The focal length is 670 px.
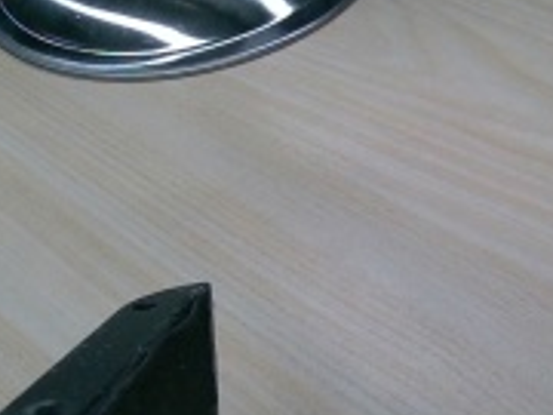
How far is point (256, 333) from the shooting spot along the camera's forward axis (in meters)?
0.155

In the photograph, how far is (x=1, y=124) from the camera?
0.218 metres

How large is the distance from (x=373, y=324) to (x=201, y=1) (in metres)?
0.134

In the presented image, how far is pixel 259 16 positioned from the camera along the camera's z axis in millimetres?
227

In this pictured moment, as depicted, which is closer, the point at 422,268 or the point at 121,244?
the point at 422,268

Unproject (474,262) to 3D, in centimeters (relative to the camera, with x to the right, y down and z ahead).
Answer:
(4.8, 1.3, 15.5)

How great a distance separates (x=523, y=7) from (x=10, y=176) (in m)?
0.163

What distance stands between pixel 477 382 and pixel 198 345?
0.079m

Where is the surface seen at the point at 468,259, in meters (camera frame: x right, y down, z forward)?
(0.046, 0.012, 0.156)

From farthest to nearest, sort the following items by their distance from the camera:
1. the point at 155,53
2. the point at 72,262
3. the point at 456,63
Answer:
the point at 155,53 > the point at 456,63 > the point at 72,262

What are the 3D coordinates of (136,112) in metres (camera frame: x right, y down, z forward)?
(-0.040, -0.027, 0.211)

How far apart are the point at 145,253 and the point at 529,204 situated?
0.098 metres

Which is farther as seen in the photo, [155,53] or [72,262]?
[155,53]

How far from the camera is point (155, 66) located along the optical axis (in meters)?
0.220

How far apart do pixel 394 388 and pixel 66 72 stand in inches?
5.82

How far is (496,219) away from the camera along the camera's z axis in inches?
6.36

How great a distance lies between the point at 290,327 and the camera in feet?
0.505

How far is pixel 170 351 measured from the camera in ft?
0.239

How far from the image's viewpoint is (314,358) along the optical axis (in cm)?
14.8

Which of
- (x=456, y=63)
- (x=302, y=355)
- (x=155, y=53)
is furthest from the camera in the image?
(x=155, y=53)

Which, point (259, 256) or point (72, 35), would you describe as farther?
point (72, 35)

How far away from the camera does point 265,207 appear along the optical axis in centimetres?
17.8

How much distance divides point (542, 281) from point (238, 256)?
0.074 meters
